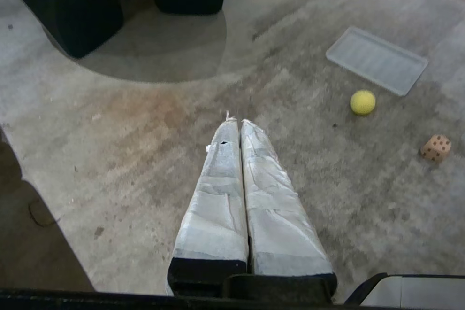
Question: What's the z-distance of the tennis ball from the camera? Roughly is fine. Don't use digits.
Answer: Thirty-three inches

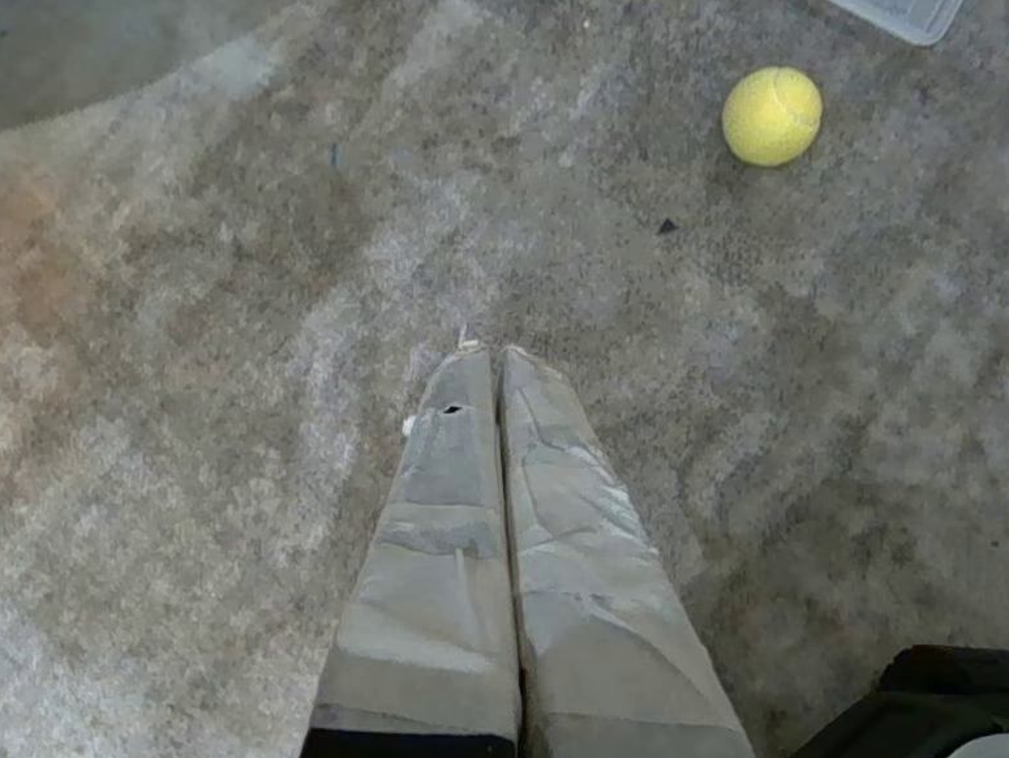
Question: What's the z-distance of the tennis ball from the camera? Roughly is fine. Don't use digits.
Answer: Twenty-three inches

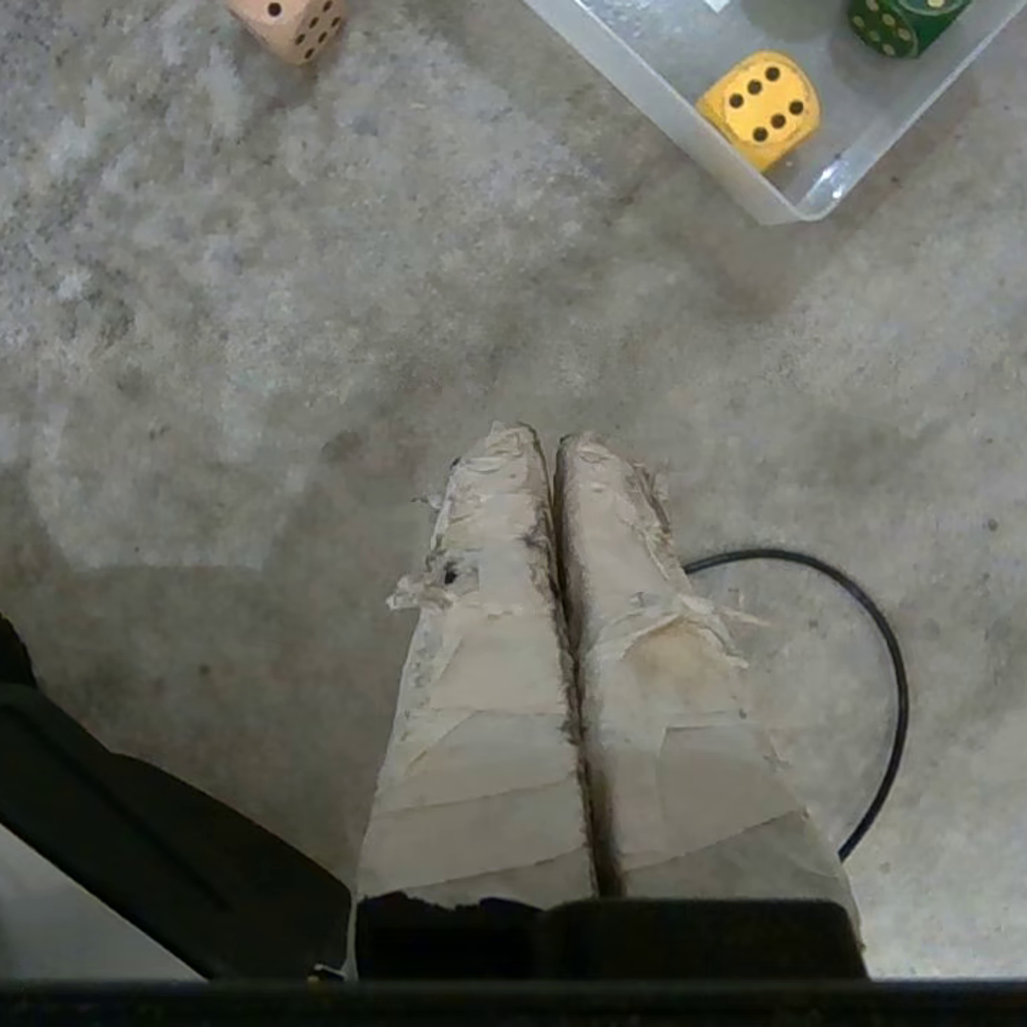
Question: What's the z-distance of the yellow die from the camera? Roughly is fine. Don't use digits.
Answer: Eighteen inches

